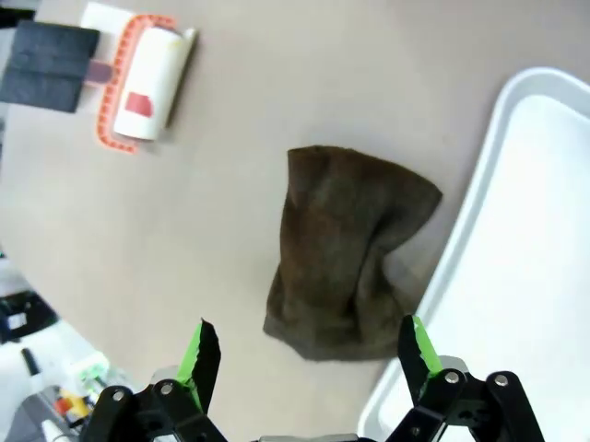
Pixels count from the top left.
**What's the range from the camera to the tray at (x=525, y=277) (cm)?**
21.5 centimetres

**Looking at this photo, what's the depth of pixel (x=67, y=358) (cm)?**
52.7 centimetres

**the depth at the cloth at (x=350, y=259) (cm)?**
23.2 centimetres

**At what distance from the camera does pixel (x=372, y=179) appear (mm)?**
226 millimetres

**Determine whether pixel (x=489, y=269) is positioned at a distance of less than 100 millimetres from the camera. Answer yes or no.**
No

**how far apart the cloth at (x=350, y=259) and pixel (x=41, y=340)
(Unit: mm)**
630 millimetres

